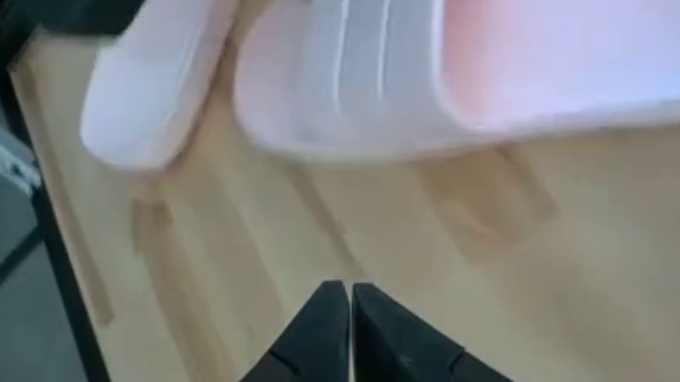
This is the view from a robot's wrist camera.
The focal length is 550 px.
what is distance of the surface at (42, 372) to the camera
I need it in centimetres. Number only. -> 164.2
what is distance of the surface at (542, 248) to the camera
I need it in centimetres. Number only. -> 22.1
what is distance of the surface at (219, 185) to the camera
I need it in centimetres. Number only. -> 30.7
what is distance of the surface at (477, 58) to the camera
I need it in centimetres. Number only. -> 24.4
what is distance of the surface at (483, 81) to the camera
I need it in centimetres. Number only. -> 24.1
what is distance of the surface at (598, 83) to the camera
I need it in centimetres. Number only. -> 22.0
